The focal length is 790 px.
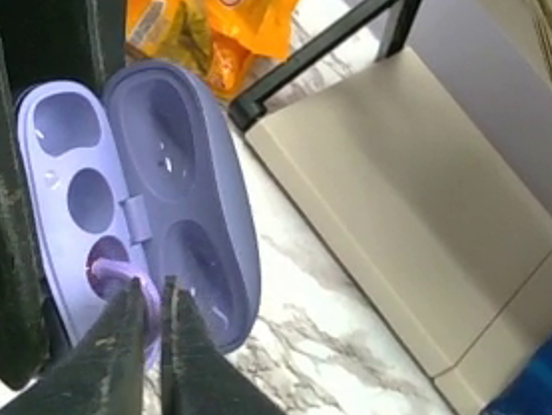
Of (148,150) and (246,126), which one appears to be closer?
(148,150)

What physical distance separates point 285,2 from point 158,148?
0.527 m

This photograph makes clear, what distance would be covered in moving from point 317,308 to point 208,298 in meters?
0.414

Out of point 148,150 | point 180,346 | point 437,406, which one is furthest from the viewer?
point 437,406

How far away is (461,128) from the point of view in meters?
0.747

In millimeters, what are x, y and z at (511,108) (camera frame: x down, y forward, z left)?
(-91, 750, -215)

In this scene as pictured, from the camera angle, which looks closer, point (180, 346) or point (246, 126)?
point (180, 346)

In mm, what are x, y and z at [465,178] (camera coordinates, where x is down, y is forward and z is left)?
(-25, 707, -163)

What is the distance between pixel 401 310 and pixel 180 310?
469 mm

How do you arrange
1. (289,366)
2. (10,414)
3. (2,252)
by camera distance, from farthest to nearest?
1. (289,366)
2. (2,252)
3. (10,414)

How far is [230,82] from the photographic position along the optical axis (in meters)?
0.614

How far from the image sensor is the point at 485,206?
0.703 metres

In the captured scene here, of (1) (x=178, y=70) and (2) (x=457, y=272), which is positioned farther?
(2) (x=457, y=272)

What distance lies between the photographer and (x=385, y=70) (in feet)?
2.390

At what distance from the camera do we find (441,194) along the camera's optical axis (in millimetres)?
676

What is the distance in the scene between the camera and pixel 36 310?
0.142m

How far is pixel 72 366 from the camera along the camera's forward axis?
10.3cm

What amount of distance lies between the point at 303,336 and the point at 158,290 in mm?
395

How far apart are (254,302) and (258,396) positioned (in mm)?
65

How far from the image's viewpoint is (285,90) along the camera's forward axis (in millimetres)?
679

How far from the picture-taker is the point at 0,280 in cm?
13.8

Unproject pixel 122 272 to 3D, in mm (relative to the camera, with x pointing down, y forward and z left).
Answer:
(13, 158, 31)
